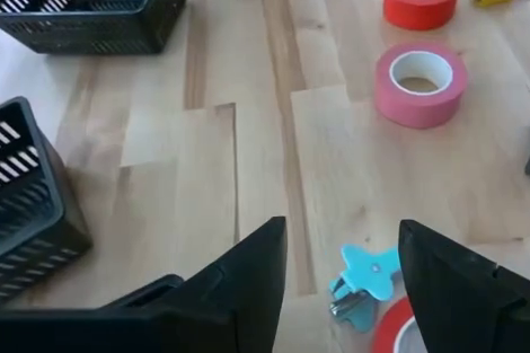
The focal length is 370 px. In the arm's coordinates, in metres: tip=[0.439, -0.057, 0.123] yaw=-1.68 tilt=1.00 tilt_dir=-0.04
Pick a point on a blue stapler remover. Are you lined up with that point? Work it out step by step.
Blue stapler remover: at (363, 287)
Where the gripper would land if lowered straight down: (350, 328)
Gap right in the image ≈ 0.007 m
Gap up in the image ≈ 0.008 m
Image right, in the arm's axes = (cos(yaw), sin(yaw)) = (cos(-1.68), sin(-1.68)) = (-0.109, -0.994)
Image up, in the arm's axes = (-sin(yaw), cos(yaw)) = (0.994, -0.109)
Move = gap right × image right + gap up × image up = 0.007 × (-0.109, -0.994) + 0.008 × (0.994, -0.109) = (0.007, -0.008) m
New position = tip + move = (0.439, -0.057) + (0.007, -0.008) = (0.446, -0.065) m
Length of the move = √(0.007² + (-0.008)²) = 0.011 m
Lined up (within 0.02 m)? 0.011 < 0.02, so yes
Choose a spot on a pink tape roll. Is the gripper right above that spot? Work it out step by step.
Pink tape roll: at (415, 60)
Where the gripper would land if lowered straight down: (350, 328)
Gap right in the image ≈ 0.060 m
Gap up in the image ≈ 0.176 m
Image right, in the arm's axes = (cos(yaw), sin(yaw)) = (cos(-1.68), sin(-1.68)) = (-0.109, -0.994)
Image up, in the arm's axes = (-sin(yaw), cos(yaw)) = (0.994, -0.109)
Move = gap right × image right + gap up × image up = 0.060 × (-0.109, -0.994) + 0.176 × (0.994, -0.109) = (0.168, -0.079) m
New position = tip + move = (0.439, -0.057) + (0.168, -0.079) = (0.607, -0.136) m
Length of the move = √(0.168² + (-0.079)²) = 0.186 m
Lined up (within 0.02 m)? 0.186 ≥ 0.02, so no
